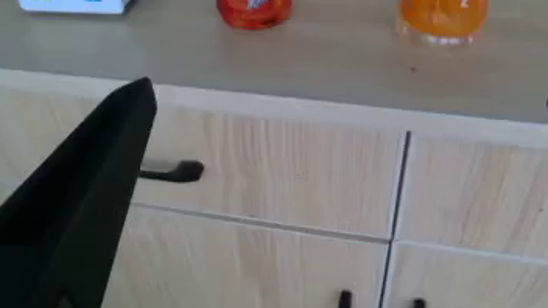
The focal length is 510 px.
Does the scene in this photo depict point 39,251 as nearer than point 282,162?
Yes

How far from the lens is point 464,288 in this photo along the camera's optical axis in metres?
0.50

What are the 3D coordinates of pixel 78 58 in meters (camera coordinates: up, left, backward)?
(0.076, 0.154, -0.415)

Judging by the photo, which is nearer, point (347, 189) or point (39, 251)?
point (39, 251)

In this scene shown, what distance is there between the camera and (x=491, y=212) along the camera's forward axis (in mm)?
410

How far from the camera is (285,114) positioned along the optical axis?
370 millimetres

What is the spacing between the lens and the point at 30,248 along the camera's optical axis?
7.8cm

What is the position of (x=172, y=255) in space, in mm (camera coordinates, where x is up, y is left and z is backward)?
(-108, 107, -566)

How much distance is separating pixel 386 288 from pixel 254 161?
0.708 ft

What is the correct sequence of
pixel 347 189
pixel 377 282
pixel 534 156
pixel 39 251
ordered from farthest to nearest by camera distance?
1. pixel 377 282
2. pixel 347 189
3. pixel 534 156
4. pixel 39 251

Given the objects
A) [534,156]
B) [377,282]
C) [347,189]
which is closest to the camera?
[534,156]

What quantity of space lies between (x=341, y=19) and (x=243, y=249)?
24.7 centimetres

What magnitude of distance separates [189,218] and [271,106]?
18.1cm

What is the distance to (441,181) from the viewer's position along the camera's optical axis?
0.39 meters

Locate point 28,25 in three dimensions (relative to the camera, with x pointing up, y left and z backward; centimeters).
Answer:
(11.2, 21.2, -45.5)

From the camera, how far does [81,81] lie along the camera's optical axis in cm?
40.1

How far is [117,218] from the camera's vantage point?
0.10m

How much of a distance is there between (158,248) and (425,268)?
27.5cm

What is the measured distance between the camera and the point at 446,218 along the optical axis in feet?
1.40

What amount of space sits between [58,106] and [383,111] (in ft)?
0.85

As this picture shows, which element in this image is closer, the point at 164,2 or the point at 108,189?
the point at 108,189

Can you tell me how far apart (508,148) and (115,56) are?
308 mm

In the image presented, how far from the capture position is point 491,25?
40.8cm
